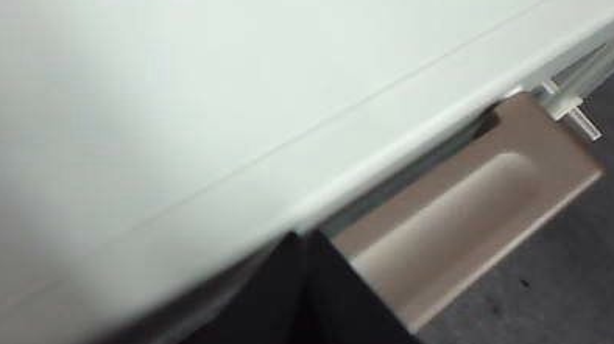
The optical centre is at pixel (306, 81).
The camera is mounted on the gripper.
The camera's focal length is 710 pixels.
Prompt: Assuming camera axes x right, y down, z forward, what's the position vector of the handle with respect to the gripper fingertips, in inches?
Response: 1.2, -0.1, 0.8

